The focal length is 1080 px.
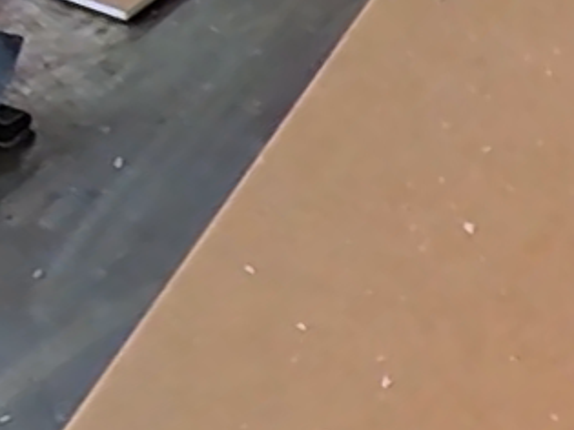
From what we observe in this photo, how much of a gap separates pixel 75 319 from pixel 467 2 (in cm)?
23.7

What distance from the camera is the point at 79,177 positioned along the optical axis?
1.337 feet

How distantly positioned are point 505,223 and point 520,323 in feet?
0.15

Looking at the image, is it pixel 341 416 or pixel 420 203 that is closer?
pixel 341 416

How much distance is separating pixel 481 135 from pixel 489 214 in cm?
4.3

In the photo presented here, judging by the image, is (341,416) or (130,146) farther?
(130,146)

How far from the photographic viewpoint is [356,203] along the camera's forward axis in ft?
1.27

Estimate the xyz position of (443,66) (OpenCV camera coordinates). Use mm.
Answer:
(66, -62, 450)

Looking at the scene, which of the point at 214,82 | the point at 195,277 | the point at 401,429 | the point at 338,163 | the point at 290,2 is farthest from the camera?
the point at 290,2

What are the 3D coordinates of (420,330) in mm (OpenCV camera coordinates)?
(42, 37, 344)

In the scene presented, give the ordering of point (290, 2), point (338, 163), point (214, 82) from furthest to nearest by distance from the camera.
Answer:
point (290, 2) → point (214, 82) → point (338, 163)

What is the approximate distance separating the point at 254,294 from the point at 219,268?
0.052 ft

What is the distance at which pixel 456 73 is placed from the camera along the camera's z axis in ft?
1.46

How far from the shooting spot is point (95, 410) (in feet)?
1.06

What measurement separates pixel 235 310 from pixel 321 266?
34 mm

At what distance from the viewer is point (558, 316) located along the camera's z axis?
1.137 ft

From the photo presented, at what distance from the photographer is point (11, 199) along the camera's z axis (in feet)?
1.31

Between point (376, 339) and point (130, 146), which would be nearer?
point (376, 339)

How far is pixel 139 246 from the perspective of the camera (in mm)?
383

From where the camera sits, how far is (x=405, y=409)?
1.057 ft

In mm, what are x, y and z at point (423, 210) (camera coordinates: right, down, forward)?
(49, -2, 384)

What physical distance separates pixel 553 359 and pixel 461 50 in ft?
0.55

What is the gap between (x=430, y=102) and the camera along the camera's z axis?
43.0cm
